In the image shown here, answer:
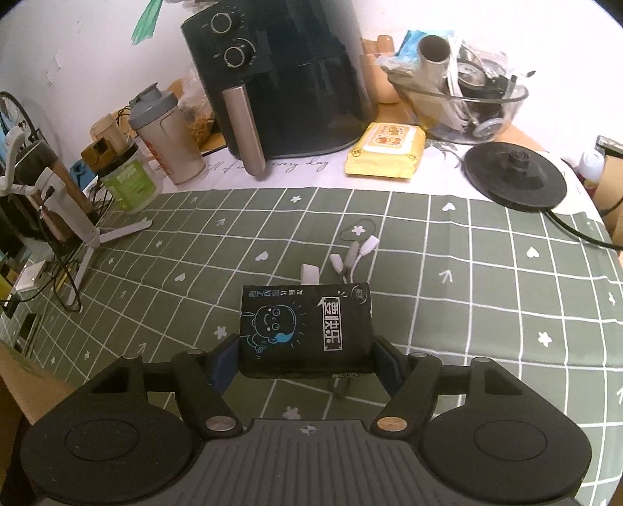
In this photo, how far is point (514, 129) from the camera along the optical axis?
1.234 feet

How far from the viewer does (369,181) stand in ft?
1.184

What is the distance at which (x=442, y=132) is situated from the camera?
1.202ft

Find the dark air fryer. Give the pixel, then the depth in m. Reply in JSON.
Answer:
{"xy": [280, 74], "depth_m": 0.322}

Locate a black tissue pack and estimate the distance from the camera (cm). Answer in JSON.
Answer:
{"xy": [306, 331], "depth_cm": 13.4}

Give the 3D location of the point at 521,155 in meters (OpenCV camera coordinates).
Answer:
(0.270, -0.146, 0.274)

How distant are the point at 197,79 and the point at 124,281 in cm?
56.6

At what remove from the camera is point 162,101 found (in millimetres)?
360

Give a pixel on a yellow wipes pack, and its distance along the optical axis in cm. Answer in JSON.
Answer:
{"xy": [385, 150], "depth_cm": 33.6}

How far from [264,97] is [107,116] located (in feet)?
1.024

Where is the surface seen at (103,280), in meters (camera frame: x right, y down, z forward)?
(-0.323, 0.015, 0.386)

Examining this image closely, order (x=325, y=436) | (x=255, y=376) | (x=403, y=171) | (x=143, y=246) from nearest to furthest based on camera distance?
(x=325, y=436), (x=255, y=376), (x=403, y=171), (x=143, y=246)

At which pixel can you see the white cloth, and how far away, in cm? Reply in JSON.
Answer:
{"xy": [272, 171], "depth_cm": 43.7}

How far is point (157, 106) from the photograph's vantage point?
361mm

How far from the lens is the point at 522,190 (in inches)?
10.44

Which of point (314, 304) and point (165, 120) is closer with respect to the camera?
point (314, 304)

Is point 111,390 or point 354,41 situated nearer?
point 111,390

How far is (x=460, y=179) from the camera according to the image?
324mm

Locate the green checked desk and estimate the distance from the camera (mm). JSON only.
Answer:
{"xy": [467, 311], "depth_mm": 218}

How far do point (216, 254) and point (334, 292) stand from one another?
241 mm

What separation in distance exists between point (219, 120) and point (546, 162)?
1.683ft

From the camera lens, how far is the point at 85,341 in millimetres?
315
